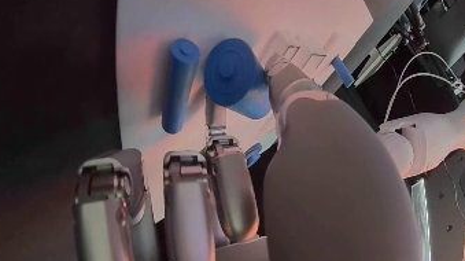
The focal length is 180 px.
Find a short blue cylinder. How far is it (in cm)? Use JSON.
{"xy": [183, 54], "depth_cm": 7.6}
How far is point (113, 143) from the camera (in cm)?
9.9
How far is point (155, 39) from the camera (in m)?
0.073
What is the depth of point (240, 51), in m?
0.101
